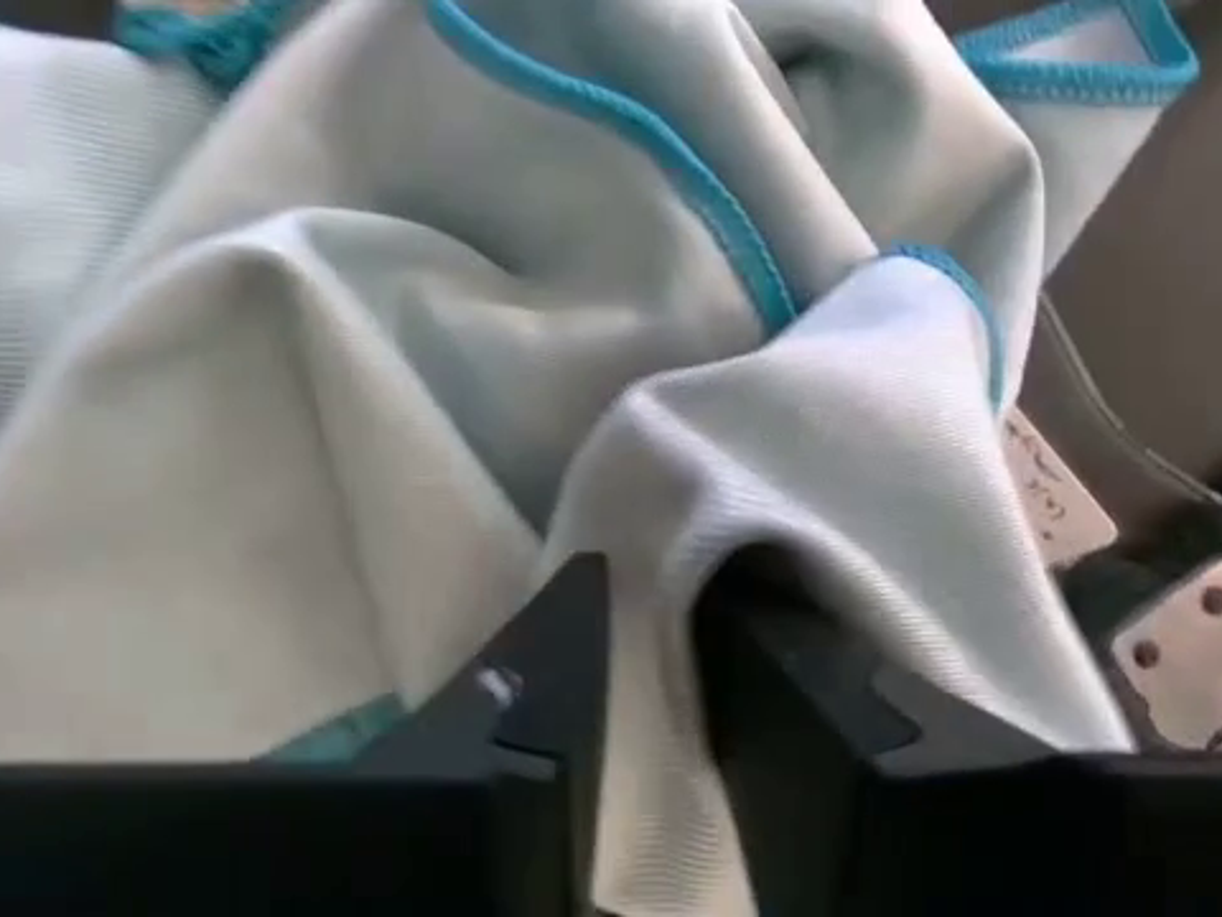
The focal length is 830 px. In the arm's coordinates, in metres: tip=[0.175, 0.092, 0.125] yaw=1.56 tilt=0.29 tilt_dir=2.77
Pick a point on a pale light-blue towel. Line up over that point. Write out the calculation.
Pale light-blue towel: at (418, 383)
Spot straight below the gripper: (671, 594)
Gap right in the picture ≈ -0.034 m
Gap up in the picture ≈ 0.028 m
Picture right, in the arm's axes = (cos(yaw), sin(yaw)) = (cos(1.56), sin(1.56)) = (0.011, 1.000)
Picture up, in the arm's axes = (-sin(yaw), cos(yaw)) = (-1.000, 0.011)
Move = gap right × picture right + gap up × picture up = -0.034 × (0.011, 1.000) + 0.028 × (-1.000, 0.011) = (-0.028, -0.034) m
Goal = tip + move = (0.175, 0.092) + (-0.028, -0.034) = (0.147, 0.058) m
Distance to move = √((-0.028)² + (-0.034)²) = 0.044 m
Lined up already (within 0.02 m)? 0.044 ≥ 0.02, so no
